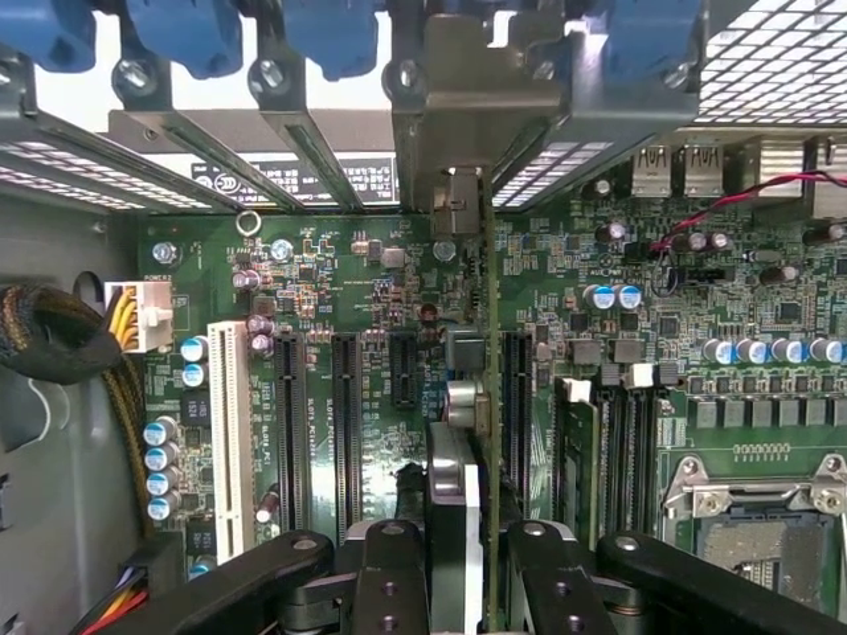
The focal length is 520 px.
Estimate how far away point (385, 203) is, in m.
0.17
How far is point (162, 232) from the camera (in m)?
0.18
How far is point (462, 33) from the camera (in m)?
0.08
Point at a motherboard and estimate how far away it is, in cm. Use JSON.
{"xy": [357, 271], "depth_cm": 18.8}
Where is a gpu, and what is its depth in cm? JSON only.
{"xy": [457, 457], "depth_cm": 12.5}
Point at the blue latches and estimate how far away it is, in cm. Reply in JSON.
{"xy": [199, 33], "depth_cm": 6.7}
